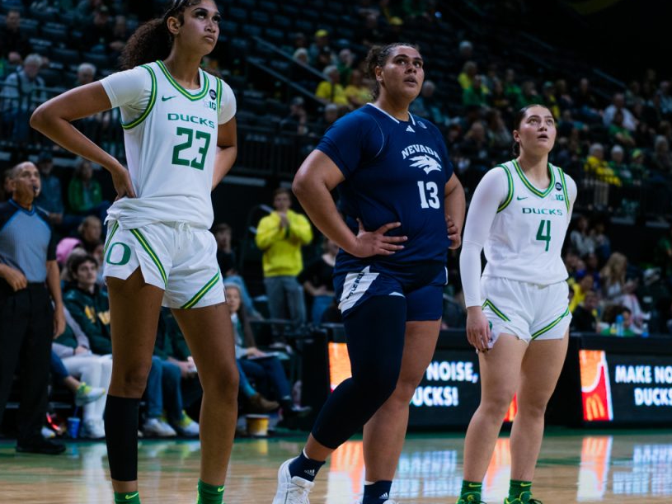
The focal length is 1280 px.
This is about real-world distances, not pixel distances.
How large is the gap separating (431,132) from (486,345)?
937mm

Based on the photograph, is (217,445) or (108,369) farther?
(108,369)

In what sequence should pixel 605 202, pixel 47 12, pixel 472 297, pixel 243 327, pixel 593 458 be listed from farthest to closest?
pixel 605 202, pixel 47 12, pixel 243 327, pixel 593 458, pixel 472 297

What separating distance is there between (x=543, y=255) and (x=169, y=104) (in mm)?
2014

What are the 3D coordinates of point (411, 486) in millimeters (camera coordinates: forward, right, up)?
(7407, 434, -1356)

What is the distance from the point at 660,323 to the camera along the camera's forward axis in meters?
18.7

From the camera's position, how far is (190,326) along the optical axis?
179 inches

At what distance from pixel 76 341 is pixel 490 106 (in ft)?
42.6

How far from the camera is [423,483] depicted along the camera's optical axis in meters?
7.59

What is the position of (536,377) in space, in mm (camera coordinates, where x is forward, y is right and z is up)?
(5693, 886, -555)

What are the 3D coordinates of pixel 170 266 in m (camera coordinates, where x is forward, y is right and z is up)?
(4.47, -0.58, -0.05)

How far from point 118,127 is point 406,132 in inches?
409

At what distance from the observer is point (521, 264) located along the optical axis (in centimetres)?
568

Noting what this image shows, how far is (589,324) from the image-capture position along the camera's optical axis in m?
15.8

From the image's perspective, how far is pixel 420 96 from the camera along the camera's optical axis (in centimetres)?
2080

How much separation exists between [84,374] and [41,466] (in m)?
2.56

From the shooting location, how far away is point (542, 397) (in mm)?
5721

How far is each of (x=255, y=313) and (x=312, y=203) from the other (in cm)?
870

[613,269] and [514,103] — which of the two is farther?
[514,103]

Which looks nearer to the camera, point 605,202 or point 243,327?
point 243,327

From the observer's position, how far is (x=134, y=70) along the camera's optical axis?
4534 millimetres

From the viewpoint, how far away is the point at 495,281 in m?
5.69

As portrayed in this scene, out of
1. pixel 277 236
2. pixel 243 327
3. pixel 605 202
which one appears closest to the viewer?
pixel 243 327
